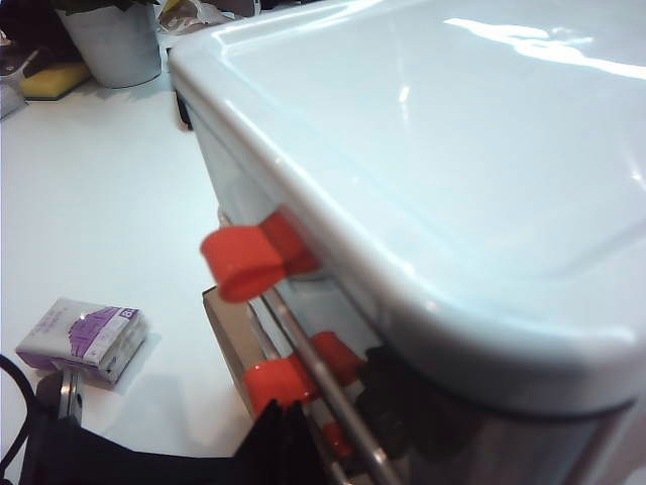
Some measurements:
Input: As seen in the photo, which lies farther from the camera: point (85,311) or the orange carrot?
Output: orange carrot not visible
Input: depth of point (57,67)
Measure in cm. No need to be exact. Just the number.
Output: 87
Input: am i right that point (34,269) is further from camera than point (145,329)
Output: yes
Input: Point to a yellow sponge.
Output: (55,80)
